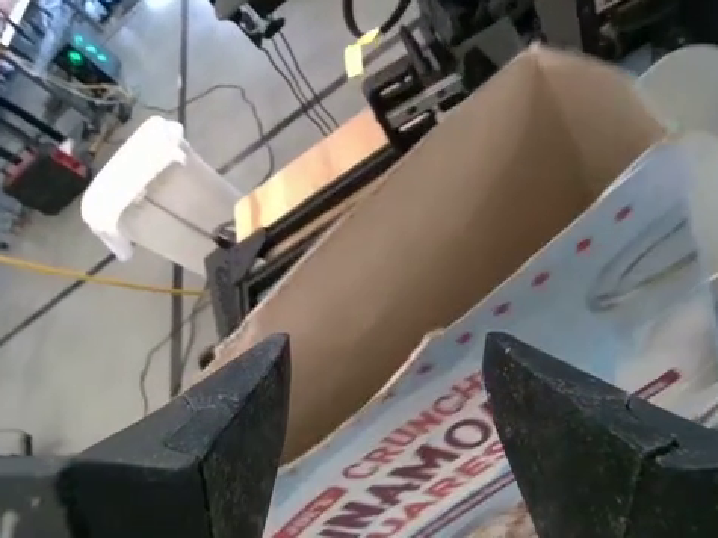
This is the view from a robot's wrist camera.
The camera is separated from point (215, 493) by 0.2ft.
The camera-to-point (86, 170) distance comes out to 11.3ft.
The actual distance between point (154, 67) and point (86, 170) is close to 3.3ft.
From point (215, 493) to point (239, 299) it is 1.8ft.
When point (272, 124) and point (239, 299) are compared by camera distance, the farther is point (272, 124).
